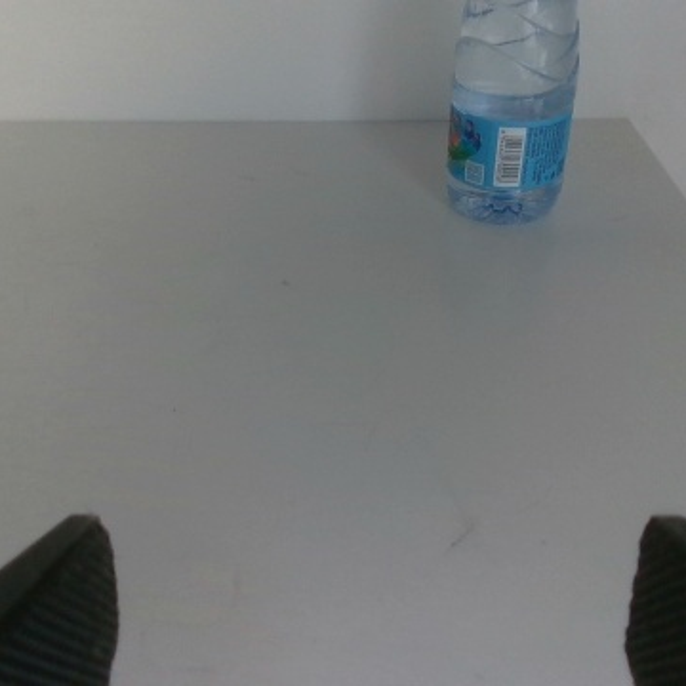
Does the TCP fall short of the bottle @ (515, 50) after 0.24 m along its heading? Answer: Yes
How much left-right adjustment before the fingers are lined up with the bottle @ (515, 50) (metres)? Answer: 0.082 m to the right
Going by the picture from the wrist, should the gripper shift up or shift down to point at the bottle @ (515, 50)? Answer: Up
